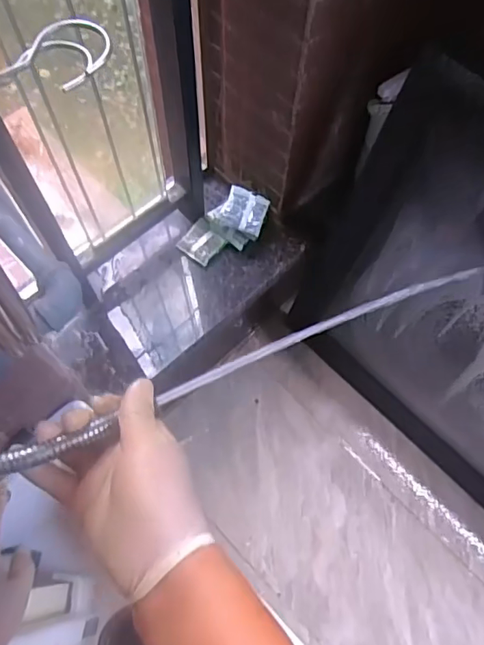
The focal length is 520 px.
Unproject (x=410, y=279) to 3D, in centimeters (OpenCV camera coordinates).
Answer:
(27.4, -7.1, 84.3)

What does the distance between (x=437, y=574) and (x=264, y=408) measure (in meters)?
0.443

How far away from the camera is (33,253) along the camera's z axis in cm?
42.7

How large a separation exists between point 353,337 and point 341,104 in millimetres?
428

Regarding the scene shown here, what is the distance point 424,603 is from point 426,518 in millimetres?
146

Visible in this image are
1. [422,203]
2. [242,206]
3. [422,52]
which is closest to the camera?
[422,52]

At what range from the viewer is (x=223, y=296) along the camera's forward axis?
87.3cm

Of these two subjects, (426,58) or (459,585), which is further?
(459,585)

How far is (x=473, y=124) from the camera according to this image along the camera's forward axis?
0.630 meters

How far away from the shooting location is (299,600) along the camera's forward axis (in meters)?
0.943

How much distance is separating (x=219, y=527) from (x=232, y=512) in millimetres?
37

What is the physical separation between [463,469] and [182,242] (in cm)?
67.5

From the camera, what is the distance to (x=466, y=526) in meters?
1.022

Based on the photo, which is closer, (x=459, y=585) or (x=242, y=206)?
(x=242, y=206)

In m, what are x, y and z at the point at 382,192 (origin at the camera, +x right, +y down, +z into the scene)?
(0.217, -0.201, 0.802)

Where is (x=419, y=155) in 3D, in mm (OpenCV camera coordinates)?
(247, -233, 723)

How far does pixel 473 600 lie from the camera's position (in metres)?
0.943

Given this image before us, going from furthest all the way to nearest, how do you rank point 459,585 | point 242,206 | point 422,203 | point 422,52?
point 459,585 → point 242,206 → point 422,203 → point 422,52

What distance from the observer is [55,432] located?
32.7cm

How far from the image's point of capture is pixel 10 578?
447 millimetres

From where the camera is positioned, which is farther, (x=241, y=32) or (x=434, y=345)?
(x=434, y=345)

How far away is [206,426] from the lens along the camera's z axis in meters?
1.063

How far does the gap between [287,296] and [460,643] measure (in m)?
0.730
